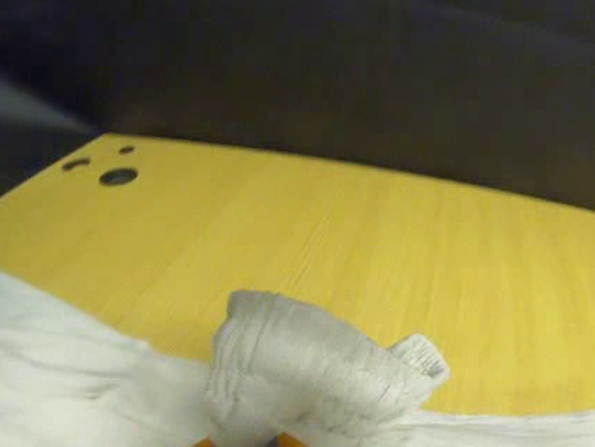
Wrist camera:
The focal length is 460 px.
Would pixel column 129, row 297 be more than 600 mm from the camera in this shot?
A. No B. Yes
A.
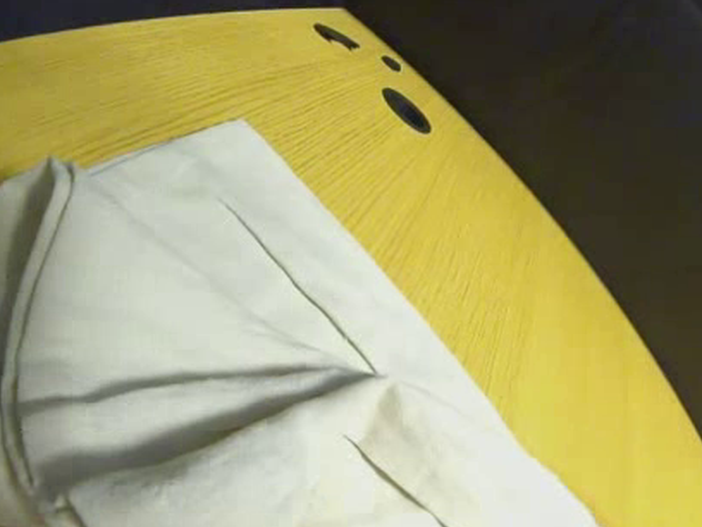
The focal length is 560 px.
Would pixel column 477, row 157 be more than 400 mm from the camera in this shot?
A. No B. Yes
B.
